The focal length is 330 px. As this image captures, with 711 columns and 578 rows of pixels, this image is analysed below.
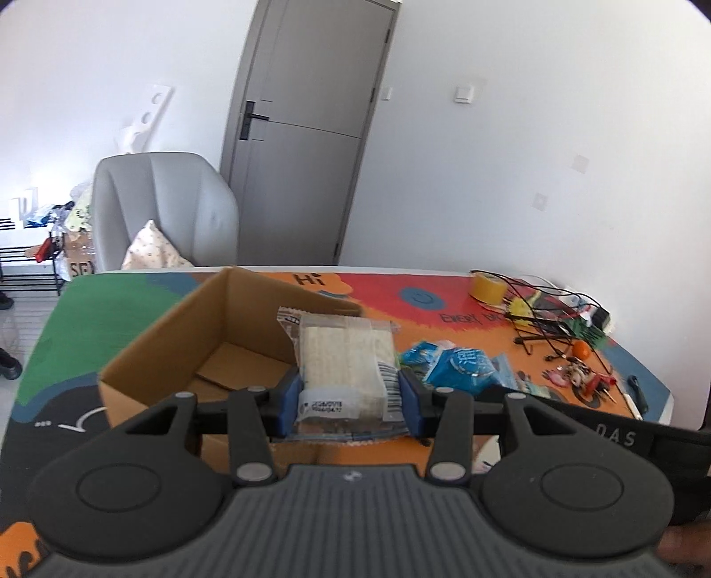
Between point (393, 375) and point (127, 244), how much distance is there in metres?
0.82

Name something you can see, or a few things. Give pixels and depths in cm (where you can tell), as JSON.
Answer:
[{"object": "clear-wrapped white snack pack", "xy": [344, 360]}, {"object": "open cardboard box", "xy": [199, 338], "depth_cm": 30.6}]

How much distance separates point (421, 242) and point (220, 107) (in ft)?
4.38

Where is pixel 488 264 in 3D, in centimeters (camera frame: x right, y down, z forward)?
(52.0, -12.3, 117.9)

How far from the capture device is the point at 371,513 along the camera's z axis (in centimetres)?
4.9

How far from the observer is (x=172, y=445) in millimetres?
63

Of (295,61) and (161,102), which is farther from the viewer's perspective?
(295,61)

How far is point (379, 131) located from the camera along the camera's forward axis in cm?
185.0

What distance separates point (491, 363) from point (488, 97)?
1319mm

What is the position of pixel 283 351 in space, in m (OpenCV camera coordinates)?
(-0.077, 0.062, 0.365)

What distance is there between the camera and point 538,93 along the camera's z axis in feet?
2.87

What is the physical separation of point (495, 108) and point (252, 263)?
66.30 inches

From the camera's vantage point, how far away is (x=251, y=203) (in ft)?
6.26

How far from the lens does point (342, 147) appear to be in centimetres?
197.1

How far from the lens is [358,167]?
207.1cm

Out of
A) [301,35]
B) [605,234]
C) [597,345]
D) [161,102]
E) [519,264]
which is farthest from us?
[301,35]

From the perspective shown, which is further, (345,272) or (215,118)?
(215,118)

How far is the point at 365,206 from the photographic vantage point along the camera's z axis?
200.7 cm
